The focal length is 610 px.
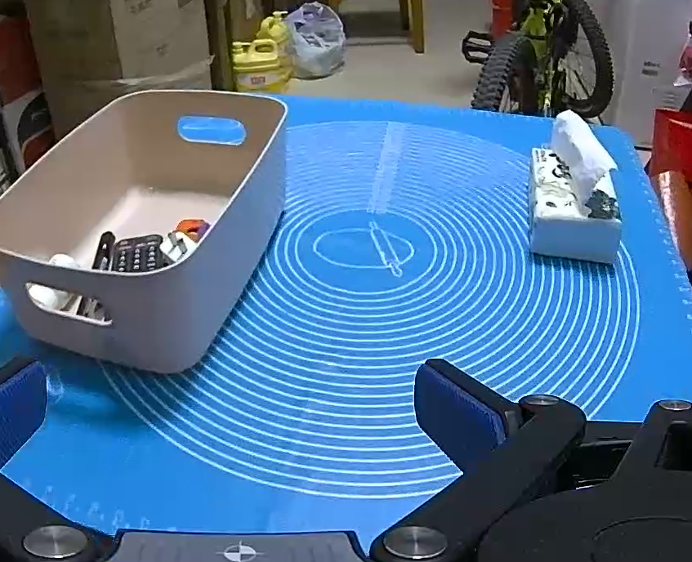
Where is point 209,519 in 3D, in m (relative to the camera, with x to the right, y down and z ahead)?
(-0.084, 0.159, 0.374)

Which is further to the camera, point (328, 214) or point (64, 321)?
point (328, 214)

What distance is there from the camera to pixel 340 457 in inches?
16.44

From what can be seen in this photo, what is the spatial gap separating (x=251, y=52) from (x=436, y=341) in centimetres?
148.0

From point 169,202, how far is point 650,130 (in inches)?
59.15

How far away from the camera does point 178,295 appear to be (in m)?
0.409

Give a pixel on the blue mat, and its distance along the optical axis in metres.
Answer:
(366, 346), 0.498 metres

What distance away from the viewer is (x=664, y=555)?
0.056m

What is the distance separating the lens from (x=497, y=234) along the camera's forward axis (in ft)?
2.022

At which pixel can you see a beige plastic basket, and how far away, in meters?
[227,297], 0.491 meters

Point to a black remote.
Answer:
(139,258)

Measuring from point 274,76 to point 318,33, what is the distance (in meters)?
0.347

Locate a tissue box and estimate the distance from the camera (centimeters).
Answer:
[565,197], 57.1 centimeters

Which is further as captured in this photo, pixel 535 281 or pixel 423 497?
pixel 535 281

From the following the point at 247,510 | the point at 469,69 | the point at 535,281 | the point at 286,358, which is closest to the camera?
the point at 247,510

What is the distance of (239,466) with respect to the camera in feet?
1.337

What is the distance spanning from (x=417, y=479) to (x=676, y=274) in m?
0.358

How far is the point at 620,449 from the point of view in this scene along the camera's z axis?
3.51 inches

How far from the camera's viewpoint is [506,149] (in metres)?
0.752

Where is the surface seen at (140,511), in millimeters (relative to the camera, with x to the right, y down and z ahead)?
(-132, 158, 374)

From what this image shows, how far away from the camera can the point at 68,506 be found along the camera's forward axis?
370 millimetres
